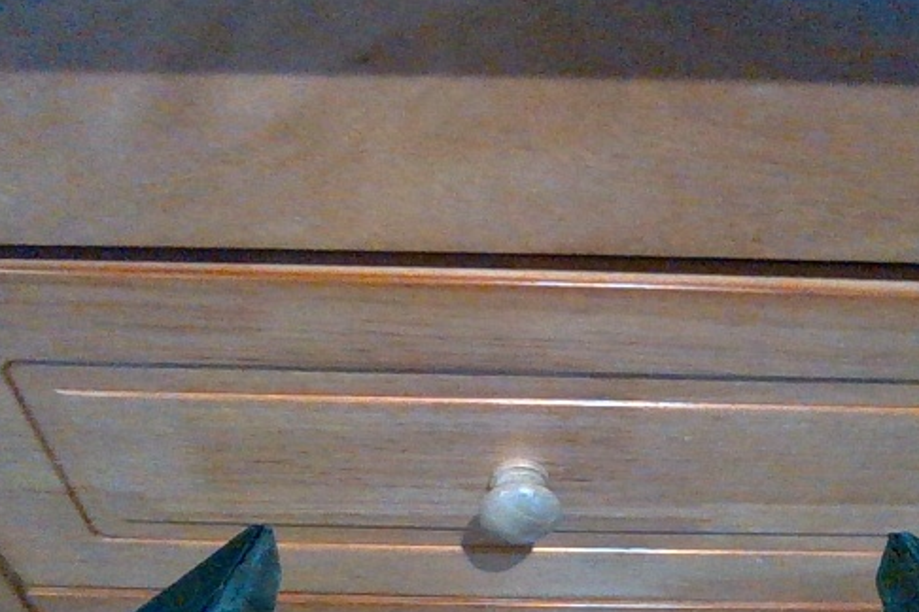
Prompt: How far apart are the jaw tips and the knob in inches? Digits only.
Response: 5.0

